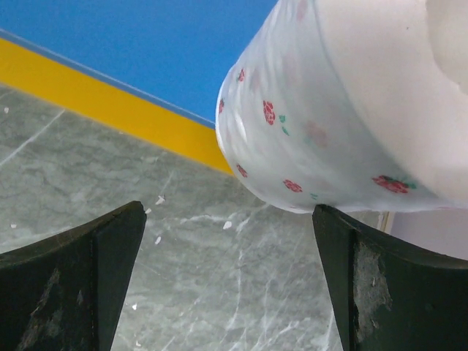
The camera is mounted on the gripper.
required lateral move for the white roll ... right
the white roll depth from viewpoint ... 7.9 cm
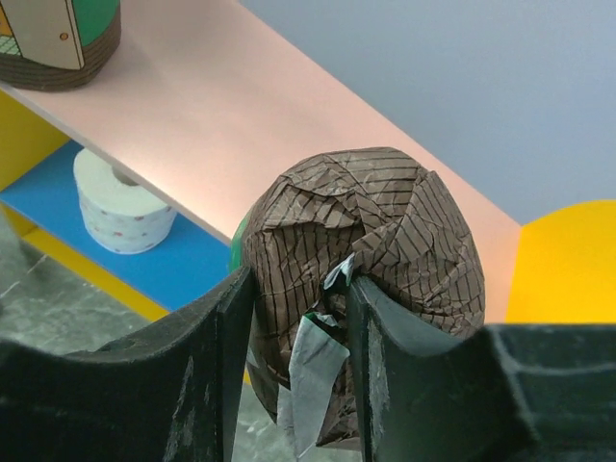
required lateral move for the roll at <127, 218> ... left
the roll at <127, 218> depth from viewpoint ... 38.6 cm
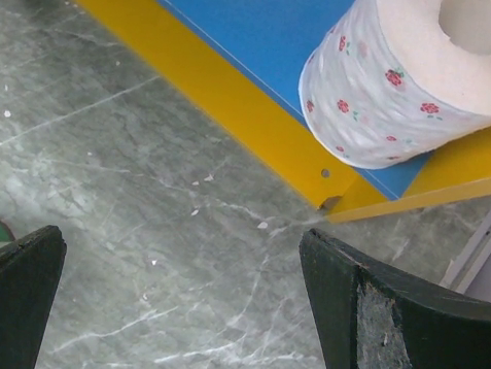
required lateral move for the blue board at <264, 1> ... right
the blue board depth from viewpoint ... 32.3 cm
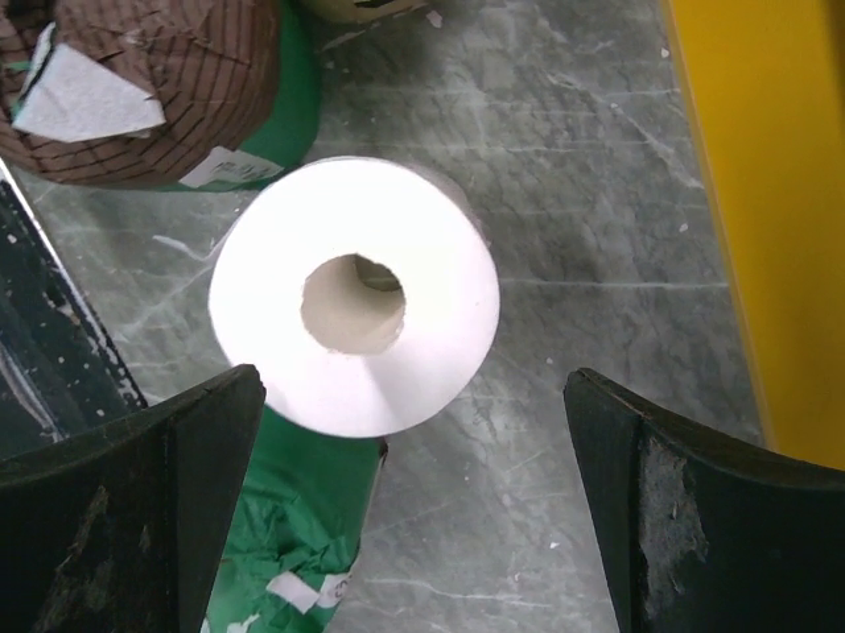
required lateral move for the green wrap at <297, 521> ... left
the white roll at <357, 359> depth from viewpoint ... 19.8 cm
